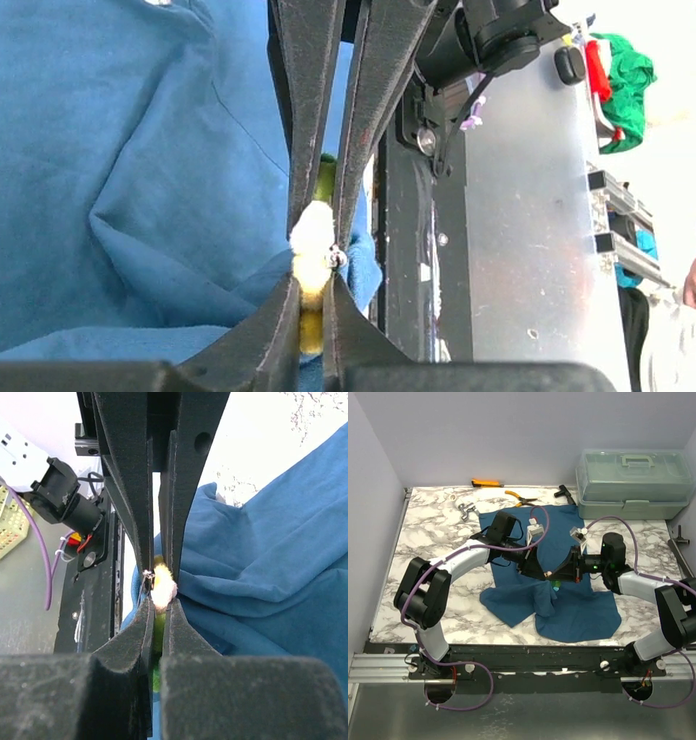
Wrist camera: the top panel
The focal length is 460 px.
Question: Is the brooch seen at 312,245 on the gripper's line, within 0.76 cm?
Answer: no

